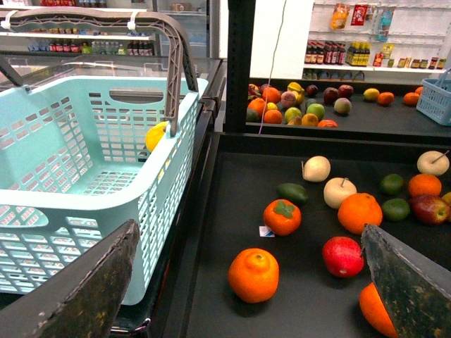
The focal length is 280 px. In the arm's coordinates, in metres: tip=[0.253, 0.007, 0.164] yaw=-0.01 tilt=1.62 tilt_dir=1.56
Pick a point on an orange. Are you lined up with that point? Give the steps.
Orange: pixel (252, 276)
Spot straight below the gripper: below the image
Error right in the image ≈ 0.049 m
Error up in the image ≈ 0.260 m
Image right, in the arm's axes = (cos(yaw), sin(yaw)) = (cos(-0.01), sin(-0.01)) = (1.000, -0.010)
Image up, in the arm's axes = (-sin(yaw), cos(yaw)) = (0.010, 1.000)
Move = error right · image right + error up · image up = 0.049 · (1.000, -0.010) + 0.260 · (0.010, 1.000) = (0.052, 0.260) m
Goal = tip + move = (0.253, 0.007) + (0.052, 0.260) = (0.305, 0.267) m
Length of the move = √(0.052² + 0.260²) = 0.265 m
Lined up (within 0.02 m)? 0.265 ≥ 0.02, so no
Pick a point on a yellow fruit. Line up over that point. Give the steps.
Yellow fruit: pixel (153, 135)
Spot straight below the gripper: below the image
Error right in the image ≈ -0.129 m
Error up in the image ≈ 0.397 m
Image right, in the arm's axes = (cos(yaw), sin(yaw)) = (cos(-0.01), sin(-0.01)) = (1.000, -0.010)
Image up, in the arm's axes = (-sin(yaw), cos(yaw)) = (0.010, 1.000)
Move = error right · image right + error up · image up = -0.129 · (1.000, -0.010) + 0.397 · (0.010, 1.000) = (-0.125, 0.398) m
Goal = tip + move = (0.253, 0.007) + (-0.125, 0.398) = (0.128, 0.405) m
Length of the move = √((-0.125)² + 0.398²) = 0.417 m
Lined up already (within 0.02 m)? 0.417 ≥ 0.02, so no
